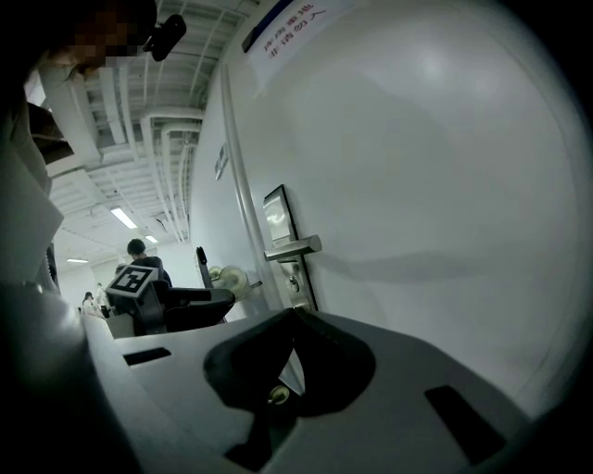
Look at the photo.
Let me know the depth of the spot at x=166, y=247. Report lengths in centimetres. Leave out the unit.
354.9
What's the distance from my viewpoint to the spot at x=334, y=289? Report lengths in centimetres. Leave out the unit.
22.9
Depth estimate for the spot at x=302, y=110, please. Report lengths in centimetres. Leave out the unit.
19.3
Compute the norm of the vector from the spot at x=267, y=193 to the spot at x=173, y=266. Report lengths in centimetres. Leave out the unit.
509.0
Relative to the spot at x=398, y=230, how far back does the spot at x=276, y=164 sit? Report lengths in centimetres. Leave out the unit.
12.5
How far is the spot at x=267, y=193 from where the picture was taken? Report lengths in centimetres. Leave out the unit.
30.7
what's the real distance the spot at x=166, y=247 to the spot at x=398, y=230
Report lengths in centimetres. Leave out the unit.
549.1
